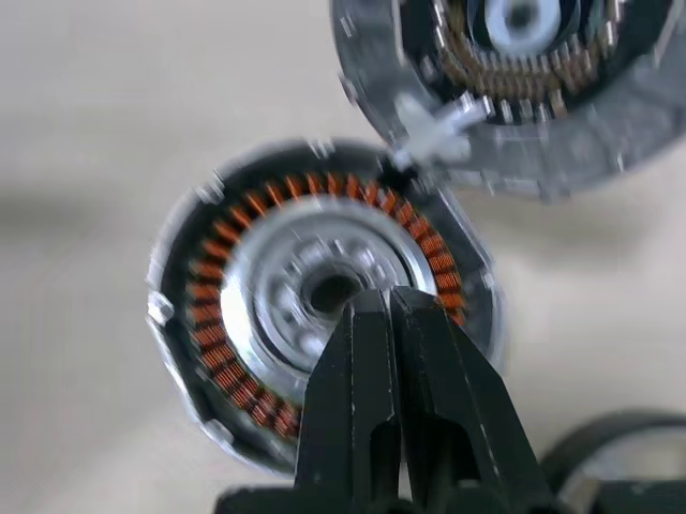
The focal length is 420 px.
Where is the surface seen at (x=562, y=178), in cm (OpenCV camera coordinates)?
(5.9, -2.1, 11.0)

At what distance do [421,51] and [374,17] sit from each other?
0.016m

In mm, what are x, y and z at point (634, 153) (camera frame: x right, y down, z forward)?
(72, -26, 102)

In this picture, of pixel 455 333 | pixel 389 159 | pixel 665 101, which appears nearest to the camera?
pixel 455 333

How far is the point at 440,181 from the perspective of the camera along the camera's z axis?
0.124 metres

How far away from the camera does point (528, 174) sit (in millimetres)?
113

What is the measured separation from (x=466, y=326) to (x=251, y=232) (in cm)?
6.7

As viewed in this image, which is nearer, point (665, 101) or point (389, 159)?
point (665, 101)

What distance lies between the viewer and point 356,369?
2.70 inches

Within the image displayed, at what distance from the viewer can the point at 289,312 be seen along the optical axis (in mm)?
112

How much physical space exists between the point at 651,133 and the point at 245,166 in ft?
0.329

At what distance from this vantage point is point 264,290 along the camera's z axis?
0.372 feet

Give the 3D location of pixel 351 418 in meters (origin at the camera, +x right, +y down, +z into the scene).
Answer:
(0.002, 0.023, 0.061)

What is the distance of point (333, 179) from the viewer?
11.9 centimetres

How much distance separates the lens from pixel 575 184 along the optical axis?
110 millimetres

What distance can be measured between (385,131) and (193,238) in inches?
2.45

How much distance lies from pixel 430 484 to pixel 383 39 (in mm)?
107

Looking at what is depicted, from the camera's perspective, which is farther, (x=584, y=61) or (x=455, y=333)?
(x=584, y=61)

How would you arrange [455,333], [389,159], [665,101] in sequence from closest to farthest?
[455,333], [665,101], [389,159]

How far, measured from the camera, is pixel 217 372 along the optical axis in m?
0.108

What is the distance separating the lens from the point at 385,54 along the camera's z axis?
0.377ft

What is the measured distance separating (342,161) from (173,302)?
2.39 inches
